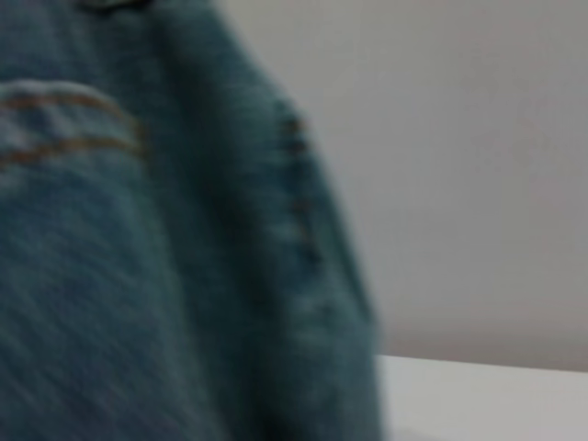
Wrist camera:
Input: How far from the camera would you say pixel (566, 257) is? Report lengths in mm.
Output: 329 mm
Input: What's the as-the-crow-flies distance from pixel (414, 127) to pixel (510, 260)? Report lengths in mm.
Output: 101 mm
Input: Pixel (446, 56) — depth? Report lengths in mm.
Output: 313 mm
Input: How far does pixel (414, 127) lie from the point of view of this shot? Report lengths in mm.
Output: 337 mm
Input: In this image, which is closer: pixel (246, 20) or pixel (545, 117)?
Output: Pixel (545, 117)
